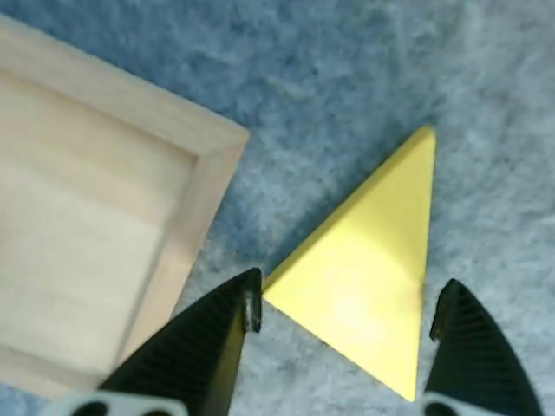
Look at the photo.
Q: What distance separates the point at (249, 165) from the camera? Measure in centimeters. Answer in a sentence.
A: The camera is separated from the point at (249, 165) by 11.2 centimeters.
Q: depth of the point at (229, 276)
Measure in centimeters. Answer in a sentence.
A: The camera sees the point at (229, 276) at a depth of 12.8 centimeters.
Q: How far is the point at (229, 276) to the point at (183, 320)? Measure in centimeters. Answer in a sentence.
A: The vector from the point at (229, 276) to the point at (183, 320) has a length of 3.4 centimeters.
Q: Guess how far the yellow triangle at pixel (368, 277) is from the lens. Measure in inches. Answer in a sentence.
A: From the lens, the yellow triangle at pixel (368, 277) is about 4.4 inches away.
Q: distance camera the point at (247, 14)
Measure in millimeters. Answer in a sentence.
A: Seen from the camera, the point at (247, 14) lies at a depth of 96 millimeters.
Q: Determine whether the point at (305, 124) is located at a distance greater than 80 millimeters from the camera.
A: yes
